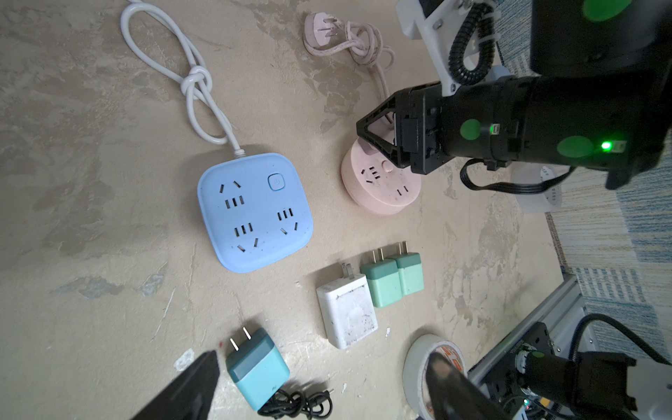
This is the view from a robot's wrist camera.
(1) Name the object, the round pink power strip @ column 383, row 187 or the blue square power strip @ column 257, row 217, that is farther from the gripper's fingertips.
Solution: the round pink power strip
(2) Image-space vertical direction of the teal plug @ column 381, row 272 relative to the round pink power strip @ column 383, row 187: up or down?
Solution: down
(3) In the wrist camera image, does the blue square power strip @ column 257, row 217 need to be moved right or left to be at the teal plug?
Solution: right
